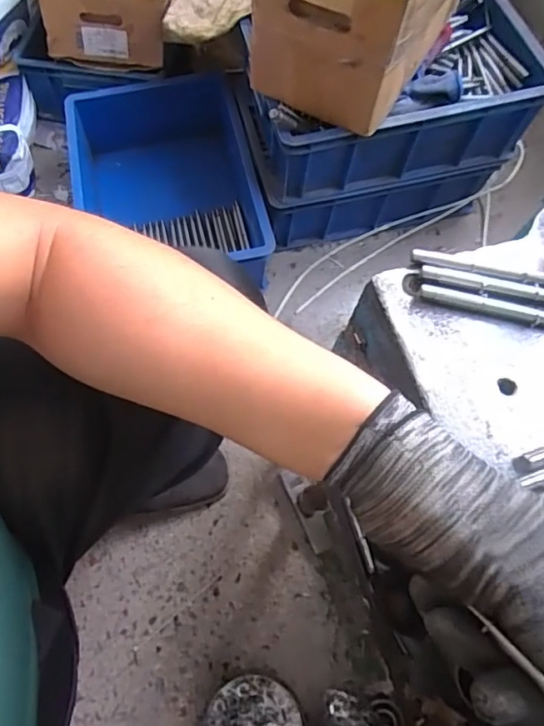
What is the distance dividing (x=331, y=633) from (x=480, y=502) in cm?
59.2

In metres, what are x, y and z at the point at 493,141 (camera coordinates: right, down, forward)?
(0.327, -0.341, 0.826)

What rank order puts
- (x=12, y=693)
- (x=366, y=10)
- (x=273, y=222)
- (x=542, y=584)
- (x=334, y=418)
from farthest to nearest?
(x=273, y=222) → (x=366, y=10) → (x=12, y=693) → (x=334, y=418) → (x=542, y=584)

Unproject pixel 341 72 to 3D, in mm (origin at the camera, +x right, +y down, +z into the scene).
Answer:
(82, -354, 629)

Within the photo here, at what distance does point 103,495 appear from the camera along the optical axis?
0.442 m

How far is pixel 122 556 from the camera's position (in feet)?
2.581

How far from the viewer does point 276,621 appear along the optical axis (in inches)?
30.71

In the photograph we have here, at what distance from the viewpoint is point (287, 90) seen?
2.333ft

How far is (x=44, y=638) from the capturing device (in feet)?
1.285

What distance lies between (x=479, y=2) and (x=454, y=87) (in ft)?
0.742

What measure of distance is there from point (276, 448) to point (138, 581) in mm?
564

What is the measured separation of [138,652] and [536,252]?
26.76 inches

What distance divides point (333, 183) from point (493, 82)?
280mm

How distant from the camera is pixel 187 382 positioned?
0.315 metres

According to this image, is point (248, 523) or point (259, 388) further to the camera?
point (248, 523)

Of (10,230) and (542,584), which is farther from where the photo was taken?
(10,230)

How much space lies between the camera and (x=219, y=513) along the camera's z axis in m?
0.816

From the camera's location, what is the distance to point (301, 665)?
767 mm

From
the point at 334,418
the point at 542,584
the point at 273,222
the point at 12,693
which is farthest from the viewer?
the point at 273,222

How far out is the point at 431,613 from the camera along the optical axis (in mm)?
283

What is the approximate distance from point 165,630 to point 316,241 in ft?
2.121

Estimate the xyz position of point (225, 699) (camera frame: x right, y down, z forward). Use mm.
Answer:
(-67, 415, 737)

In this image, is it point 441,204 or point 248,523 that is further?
point 441,204
